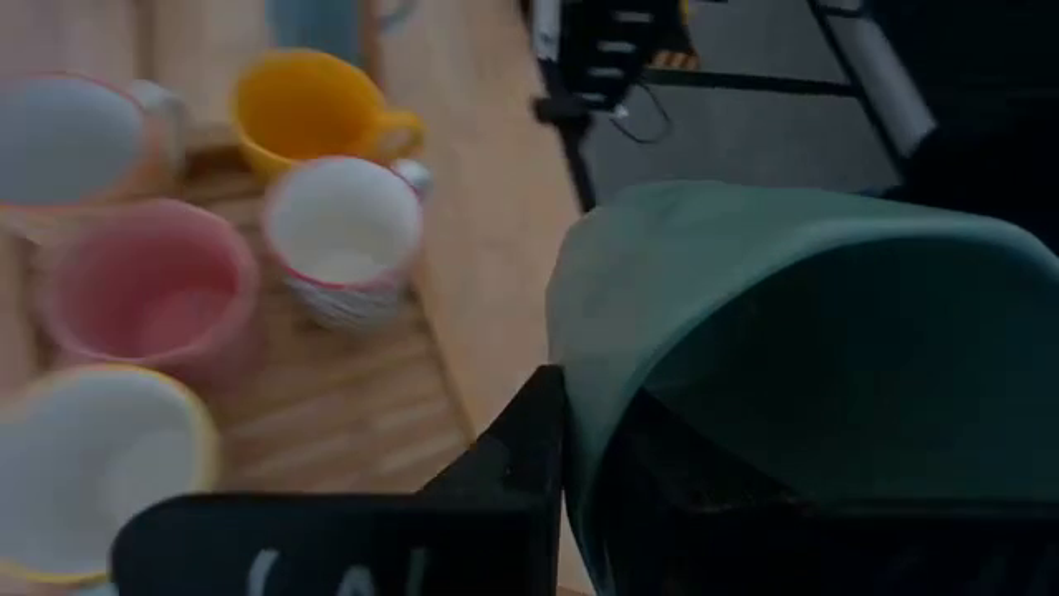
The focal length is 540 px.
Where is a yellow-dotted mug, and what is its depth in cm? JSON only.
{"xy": [310, 113], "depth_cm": 35.4}
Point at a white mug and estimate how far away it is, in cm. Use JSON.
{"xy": [343, 212], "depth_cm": 30.3}
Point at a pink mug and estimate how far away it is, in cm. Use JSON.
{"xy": [153, 280], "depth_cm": 31.9}
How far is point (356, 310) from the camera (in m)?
0.319
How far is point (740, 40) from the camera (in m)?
2.018
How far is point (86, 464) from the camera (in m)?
0.270
